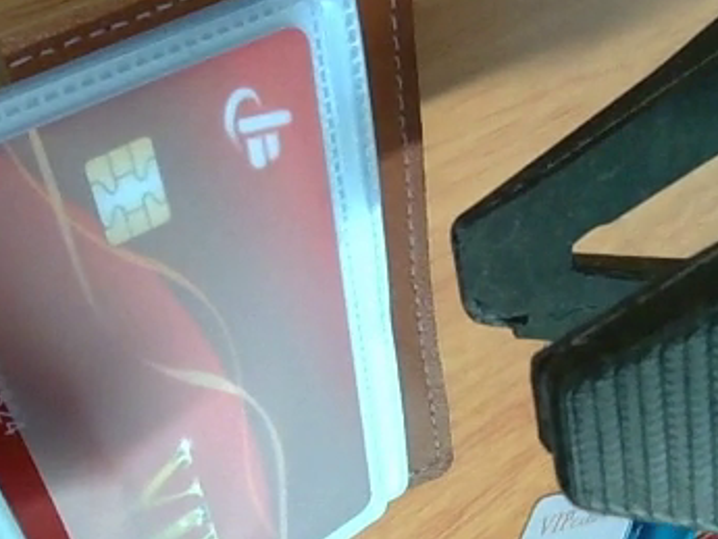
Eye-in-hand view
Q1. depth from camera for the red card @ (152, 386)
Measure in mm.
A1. ~105 mm

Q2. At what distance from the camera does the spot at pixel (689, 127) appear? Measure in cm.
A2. ~10.3 cm

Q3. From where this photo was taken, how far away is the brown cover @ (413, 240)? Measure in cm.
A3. ~14.2 cm

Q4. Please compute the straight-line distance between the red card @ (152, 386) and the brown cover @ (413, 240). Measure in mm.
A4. ~55 mm

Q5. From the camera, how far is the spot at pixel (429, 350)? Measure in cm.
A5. ~15.6 cm

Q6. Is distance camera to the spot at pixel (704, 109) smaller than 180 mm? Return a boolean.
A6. True

